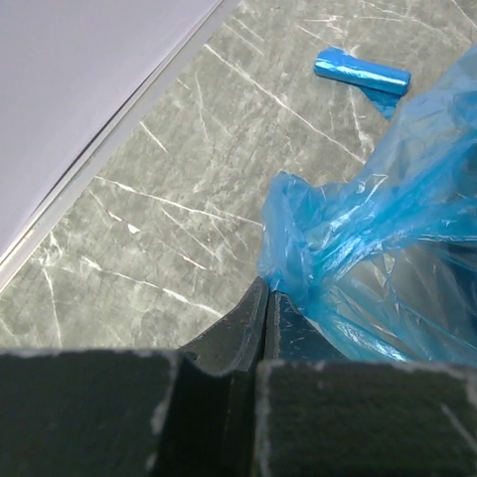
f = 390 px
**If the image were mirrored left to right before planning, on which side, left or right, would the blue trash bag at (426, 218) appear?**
left

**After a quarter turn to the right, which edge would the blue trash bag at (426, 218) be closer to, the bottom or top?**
bottom

